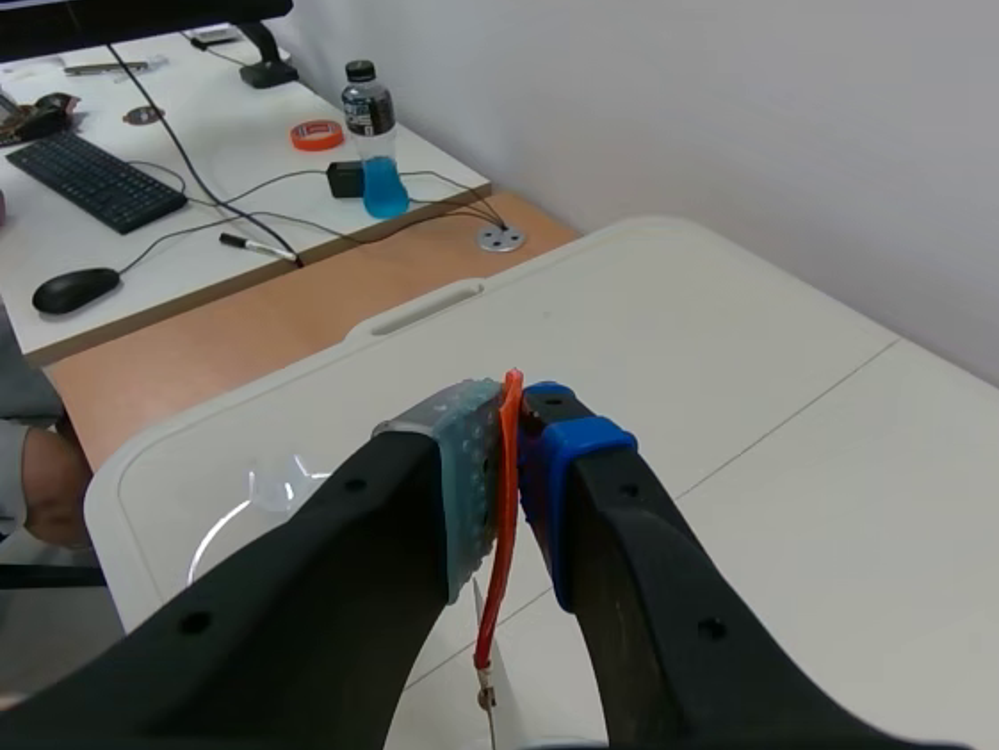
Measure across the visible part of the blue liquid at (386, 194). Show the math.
Actual size ≈ 8.9 cm
Edge pixels: (386, 157), (386, 218)
Apparent size = 218 - 157 = 61 px
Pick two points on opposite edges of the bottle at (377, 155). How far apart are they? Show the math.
Actual size ≈ 21.9 cm
Edge pixels: (359, 62), (390, 215)
Apparent size = sqrt((390 - 359)^2 + (215 - 62)^2) = 156 px
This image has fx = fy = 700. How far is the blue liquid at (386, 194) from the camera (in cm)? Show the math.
Depth = focal length * actual size / apparent size = 700 * 8.9 / 61 = 102.1 cm
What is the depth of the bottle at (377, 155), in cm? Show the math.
Depth = focal length * actual size / apparent size = 700 * 21.9 / 156 = 98.3 cm
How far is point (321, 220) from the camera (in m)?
1.06
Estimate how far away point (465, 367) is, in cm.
52.5
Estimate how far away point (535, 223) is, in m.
1.08
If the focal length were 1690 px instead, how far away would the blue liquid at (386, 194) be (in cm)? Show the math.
Depth = focal length * actual size / apparent size = 1690 * 8.9 / 61 = 246.6 cm
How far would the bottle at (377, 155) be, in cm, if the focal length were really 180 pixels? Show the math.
Depth = focal length * actual size / apparent size = 180 * 21.9 / 156 = 25.3 cm
